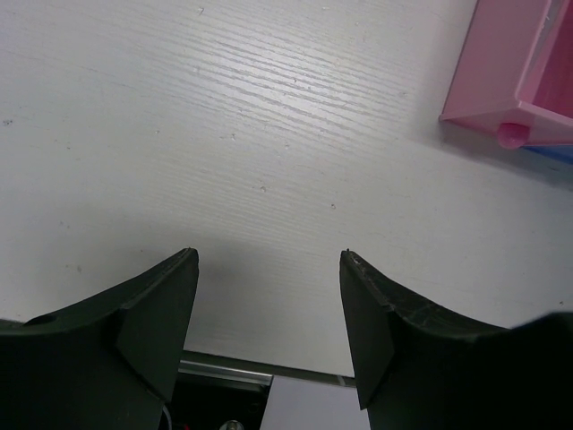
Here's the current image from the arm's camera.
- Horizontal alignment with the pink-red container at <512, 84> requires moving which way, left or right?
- right
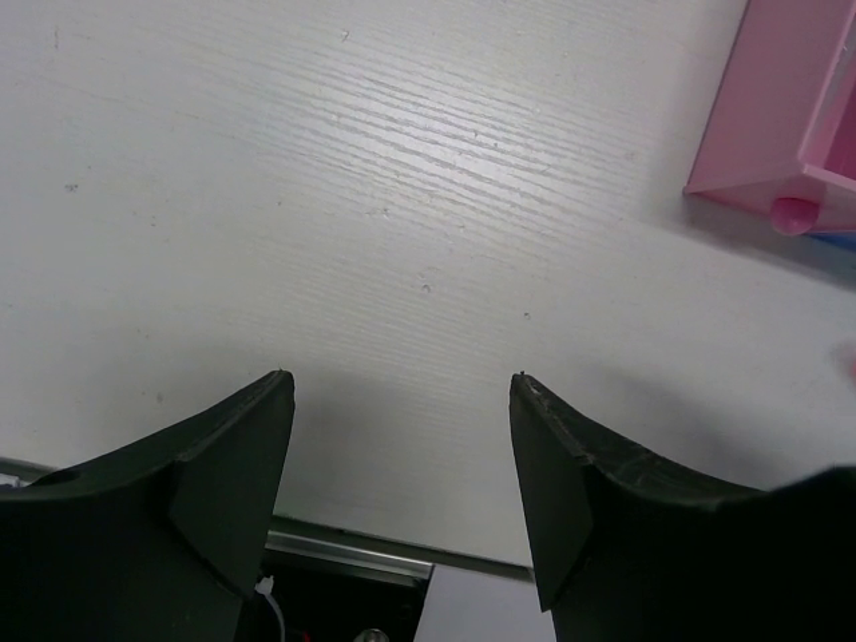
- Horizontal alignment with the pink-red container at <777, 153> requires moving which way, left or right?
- right
